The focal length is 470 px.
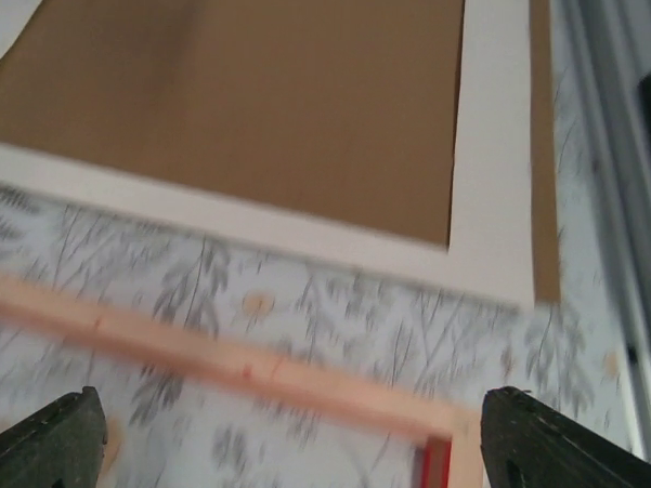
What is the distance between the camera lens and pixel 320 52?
0.340 metres

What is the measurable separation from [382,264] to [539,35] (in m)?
0.248

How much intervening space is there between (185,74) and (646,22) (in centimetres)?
38.3

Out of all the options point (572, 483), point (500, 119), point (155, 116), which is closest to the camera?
point (572, 483)

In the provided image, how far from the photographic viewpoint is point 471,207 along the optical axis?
11.77 inches

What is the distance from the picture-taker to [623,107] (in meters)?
0.367

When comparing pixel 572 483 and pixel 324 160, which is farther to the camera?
pixel 324 160

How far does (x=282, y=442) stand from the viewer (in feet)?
0.737

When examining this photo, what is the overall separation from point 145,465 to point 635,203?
33.6cm

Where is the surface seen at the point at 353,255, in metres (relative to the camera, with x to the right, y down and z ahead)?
(0.015, 0.007, 0.272)

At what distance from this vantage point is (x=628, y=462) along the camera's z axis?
0.215 feet

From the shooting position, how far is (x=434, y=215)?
29.2 cm

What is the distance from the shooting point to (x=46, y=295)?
0.215m

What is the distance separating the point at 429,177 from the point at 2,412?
26.8 cm

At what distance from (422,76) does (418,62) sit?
0.014 metres

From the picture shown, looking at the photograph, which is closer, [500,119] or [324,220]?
[324,220]

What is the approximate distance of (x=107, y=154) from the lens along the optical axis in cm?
27.4

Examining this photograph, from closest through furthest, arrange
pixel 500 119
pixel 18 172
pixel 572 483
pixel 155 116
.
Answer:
pixel 572 483, pixel 18 172, pixel 155 116, pixel 500 119

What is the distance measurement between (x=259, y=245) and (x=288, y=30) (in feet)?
0.579

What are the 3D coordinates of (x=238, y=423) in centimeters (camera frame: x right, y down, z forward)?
(-4.2, 8.8, 22.5)

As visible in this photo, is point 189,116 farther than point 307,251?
Yes

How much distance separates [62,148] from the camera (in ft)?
0.886

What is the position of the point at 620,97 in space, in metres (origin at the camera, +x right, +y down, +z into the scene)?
(0.220, -0.110, 0.371)
